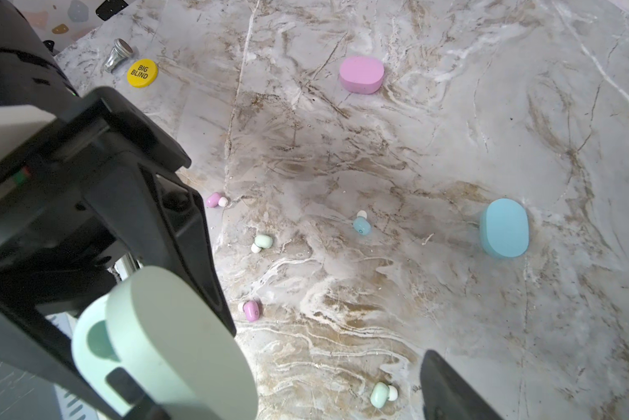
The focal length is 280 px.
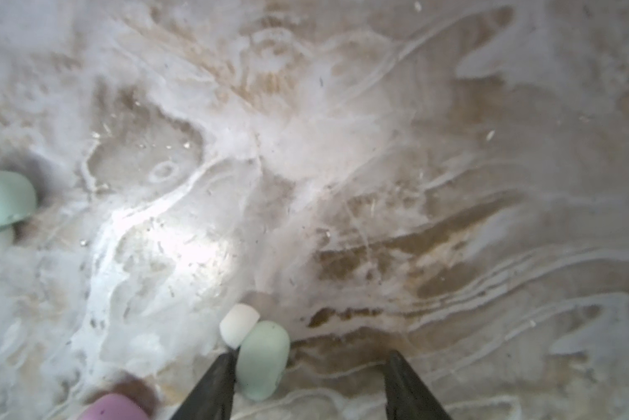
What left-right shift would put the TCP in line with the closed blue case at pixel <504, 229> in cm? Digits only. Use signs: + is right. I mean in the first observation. +20.0
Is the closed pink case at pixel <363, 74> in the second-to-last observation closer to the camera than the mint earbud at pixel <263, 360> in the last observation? No
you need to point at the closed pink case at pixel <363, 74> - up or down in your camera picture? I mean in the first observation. up
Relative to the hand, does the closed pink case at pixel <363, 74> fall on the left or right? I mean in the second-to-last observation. right
